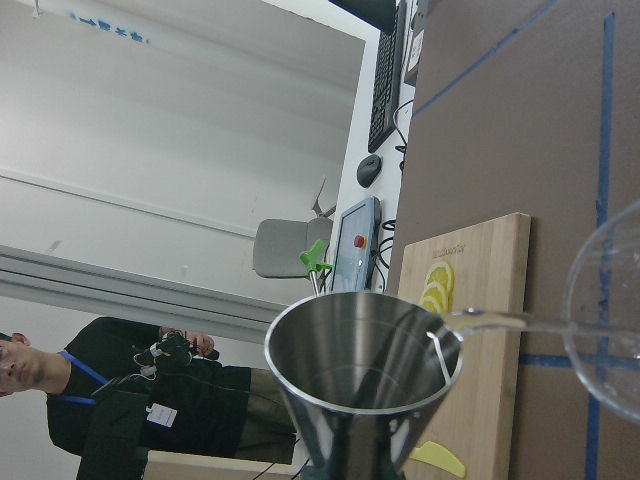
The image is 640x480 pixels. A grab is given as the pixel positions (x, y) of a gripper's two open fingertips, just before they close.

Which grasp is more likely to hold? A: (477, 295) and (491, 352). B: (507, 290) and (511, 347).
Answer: A

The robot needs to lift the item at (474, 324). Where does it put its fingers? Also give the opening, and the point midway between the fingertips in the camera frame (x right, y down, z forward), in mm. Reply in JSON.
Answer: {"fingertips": [[483, 346], [485, 299]], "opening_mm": 47, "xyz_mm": [163, 80, 464]}

